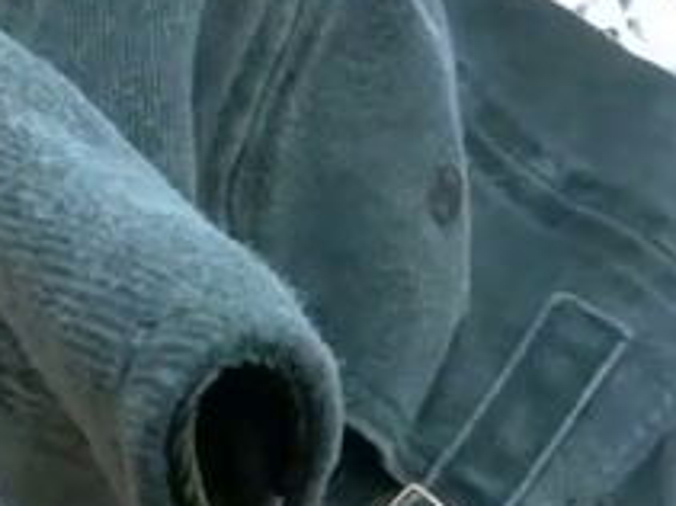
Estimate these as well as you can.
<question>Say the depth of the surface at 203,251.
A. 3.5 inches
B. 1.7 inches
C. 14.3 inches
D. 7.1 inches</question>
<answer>A</answer>
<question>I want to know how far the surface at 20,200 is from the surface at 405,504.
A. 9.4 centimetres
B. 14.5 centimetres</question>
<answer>A</answer>
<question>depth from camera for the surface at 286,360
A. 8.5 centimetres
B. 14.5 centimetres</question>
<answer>A</answer>
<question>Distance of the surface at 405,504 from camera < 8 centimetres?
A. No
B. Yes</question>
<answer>A</answer>
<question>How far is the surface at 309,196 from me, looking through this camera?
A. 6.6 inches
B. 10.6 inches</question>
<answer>A</answer>
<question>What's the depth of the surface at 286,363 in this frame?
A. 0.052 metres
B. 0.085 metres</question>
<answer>B</answer>
